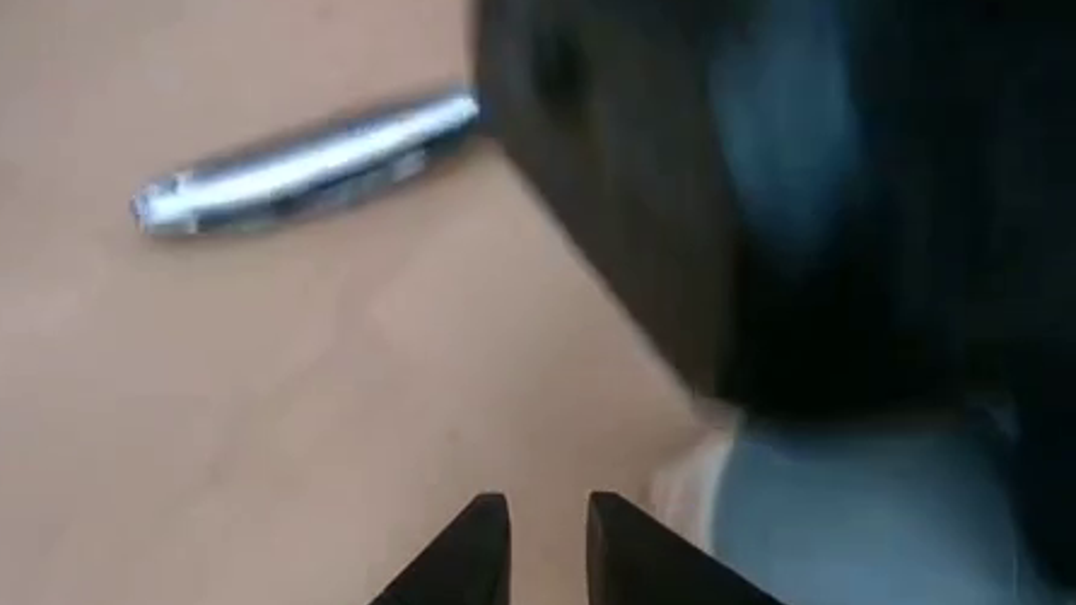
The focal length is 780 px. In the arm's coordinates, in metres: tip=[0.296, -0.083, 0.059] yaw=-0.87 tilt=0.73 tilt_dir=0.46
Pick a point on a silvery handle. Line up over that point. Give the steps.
Silvery handle: pixel (305, 167)
Where the gripper would land: (457, 577)
Error right in the picture ≈ -0.040 m
Error up in the picture ≈ 0.094 m
Picture right, in the arm's axes = (cos(yaw), sin(yaw)) = (cos(-0.87), sin(-0.87)) = (0.645, -0.764)
Picture up, in the arm's axes = (-sin(yaw), cos(yaw)) = (0.764, 0.645)
Move = error right × picture right + error up × picture up = -0.040 × (0.645, -0.764) + 0.094 × (0.764, 0.645) = (0.046, 0.091) m
Goal = tip + move = (0.296, -0.083) + (0.046, 0.091) = (0.342, 0.008) m
Length of the move = √(0.046² + 0.091²) = 0.102 m
Lined up already (within 0.02 m)? 0.102 ≥ 0.02, so no
